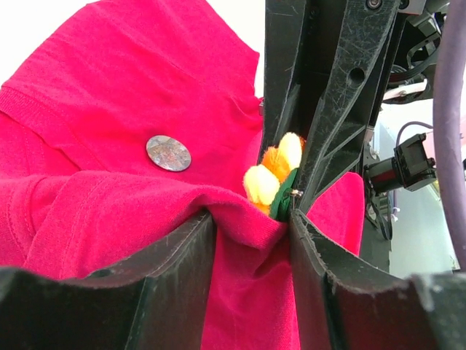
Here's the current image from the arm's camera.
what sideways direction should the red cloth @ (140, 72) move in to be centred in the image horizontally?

Right.

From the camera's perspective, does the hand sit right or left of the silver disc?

Right.

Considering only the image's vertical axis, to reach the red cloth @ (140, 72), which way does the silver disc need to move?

Up.

